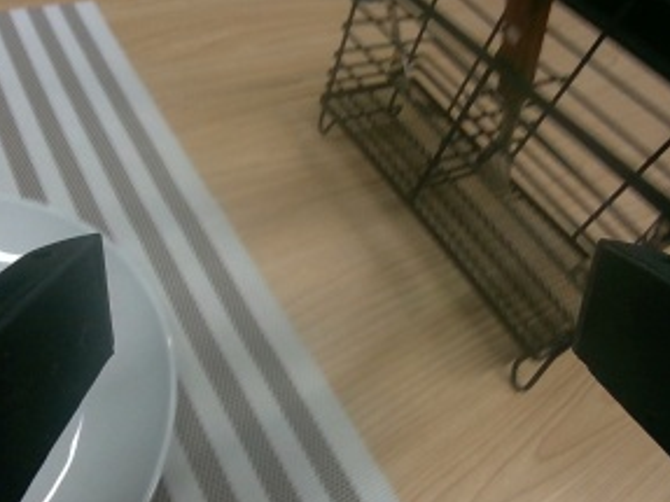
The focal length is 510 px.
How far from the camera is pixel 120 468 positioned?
0.19 meters

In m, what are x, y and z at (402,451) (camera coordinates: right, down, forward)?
(0.030, 0.090, 0.232)

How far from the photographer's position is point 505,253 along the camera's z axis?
32.1 cm

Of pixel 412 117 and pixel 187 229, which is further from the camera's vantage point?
pixel 412 117

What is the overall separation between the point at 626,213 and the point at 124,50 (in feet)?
1.24

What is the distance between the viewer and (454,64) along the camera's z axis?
43.6 centimetres

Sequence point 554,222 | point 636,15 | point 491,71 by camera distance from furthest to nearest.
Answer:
point 636,15, point 554,222, point 491,71

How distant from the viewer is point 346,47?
0.41 metres

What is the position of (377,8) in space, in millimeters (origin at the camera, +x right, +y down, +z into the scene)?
(38, -225, 468)

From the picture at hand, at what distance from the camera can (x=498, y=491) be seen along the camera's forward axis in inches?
9.21

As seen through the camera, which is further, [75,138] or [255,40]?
[255,40]

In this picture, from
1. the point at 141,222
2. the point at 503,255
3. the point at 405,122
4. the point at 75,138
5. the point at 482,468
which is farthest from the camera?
the point at 405,122

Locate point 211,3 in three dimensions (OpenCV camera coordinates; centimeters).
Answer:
(-10.2, -20.5, 40.8)

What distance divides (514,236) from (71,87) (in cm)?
30.0

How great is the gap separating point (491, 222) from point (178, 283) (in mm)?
200

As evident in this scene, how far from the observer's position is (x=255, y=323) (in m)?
0.25

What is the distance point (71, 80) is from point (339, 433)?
0.27 meters

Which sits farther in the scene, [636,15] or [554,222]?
[636,15]

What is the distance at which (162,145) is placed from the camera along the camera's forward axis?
30.2 cm

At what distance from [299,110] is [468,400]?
218 mm

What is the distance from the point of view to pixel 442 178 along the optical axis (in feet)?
1.14

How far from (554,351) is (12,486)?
0.813ft

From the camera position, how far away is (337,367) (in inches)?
9.75
